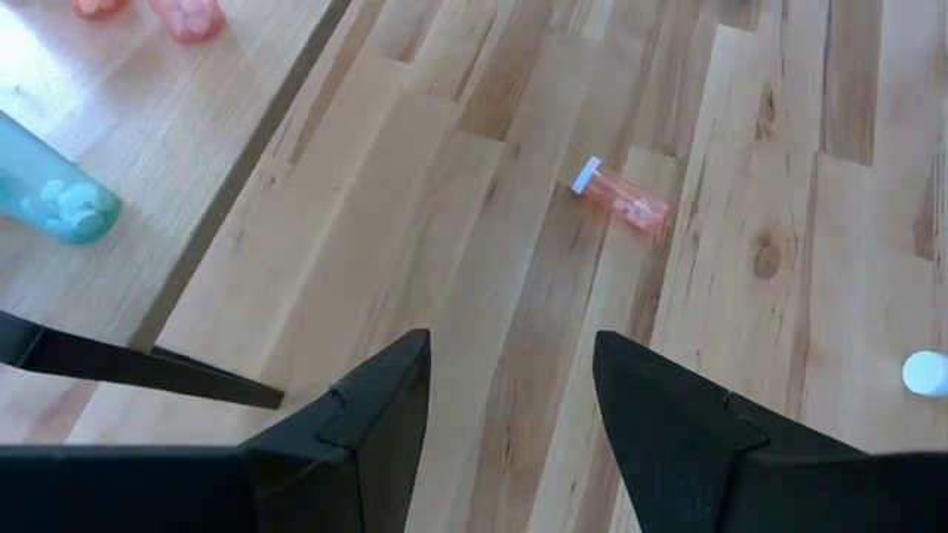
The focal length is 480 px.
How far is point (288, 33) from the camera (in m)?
0.193
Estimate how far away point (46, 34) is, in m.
0.189
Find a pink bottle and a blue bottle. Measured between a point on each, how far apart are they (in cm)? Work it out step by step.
Pink bottle: at (600, 184), depth ≈ 32.7 cm
Blue bottle: at (54, 199), depth ≈ 15.0 cm
Gap in the image plane ≈ 22.1 cm
Depth gap = 32.7 − 15.0 = 17.7 cm
Total distance = √(gap in the image plane² + depth gap²) = √(22.1² + 17.7²) = 28.3 cm
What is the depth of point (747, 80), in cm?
37.4
